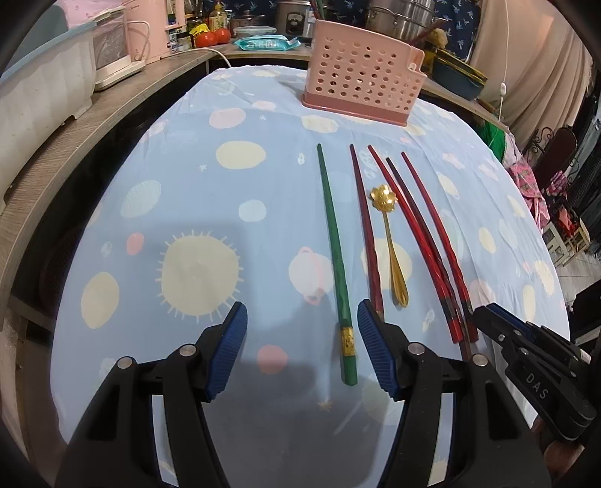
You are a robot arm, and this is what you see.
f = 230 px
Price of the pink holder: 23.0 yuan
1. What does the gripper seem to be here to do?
Picking up chopsticks
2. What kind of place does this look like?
A home kitchen or dining area
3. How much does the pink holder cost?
The pink holder costs 23.0 yuan.
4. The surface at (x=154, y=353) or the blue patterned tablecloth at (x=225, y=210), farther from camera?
The blue patterned tablecloth at (x=225, y=210)
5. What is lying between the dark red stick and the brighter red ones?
A gold spoon is lying between them.
